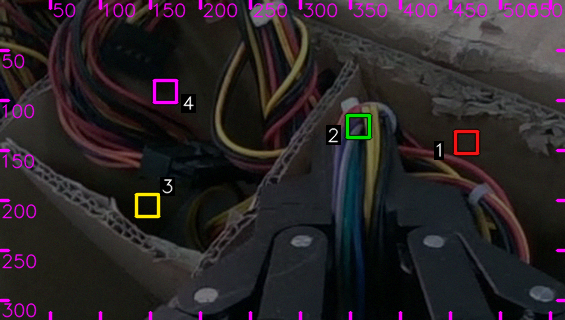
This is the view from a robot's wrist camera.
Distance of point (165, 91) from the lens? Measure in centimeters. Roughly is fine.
24
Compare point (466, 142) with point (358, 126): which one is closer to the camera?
point (358, 126)
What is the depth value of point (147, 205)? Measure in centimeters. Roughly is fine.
24
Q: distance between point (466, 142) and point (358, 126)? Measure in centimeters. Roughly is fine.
6
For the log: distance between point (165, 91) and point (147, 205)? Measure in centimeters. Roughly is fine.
4
